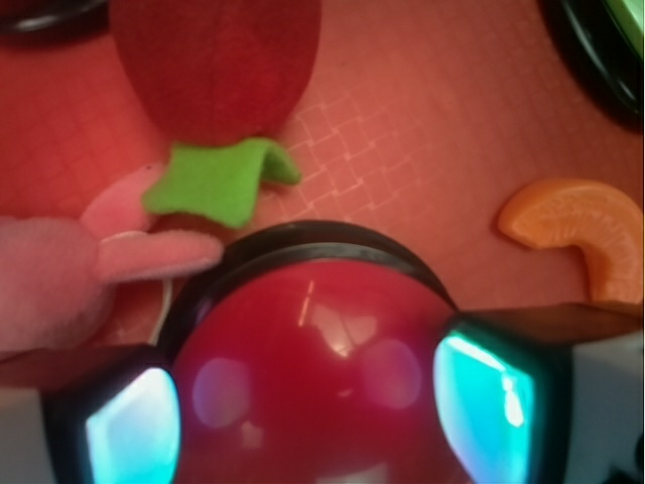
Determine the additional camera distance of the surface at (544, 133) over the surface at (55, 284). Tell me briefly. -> Approximately 41 mm.
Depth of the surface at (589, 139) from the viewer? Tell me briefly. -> Approximately 108 mm.
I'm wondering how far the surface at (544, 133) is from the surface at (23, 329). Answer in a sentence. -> That's roughly 153 mm.
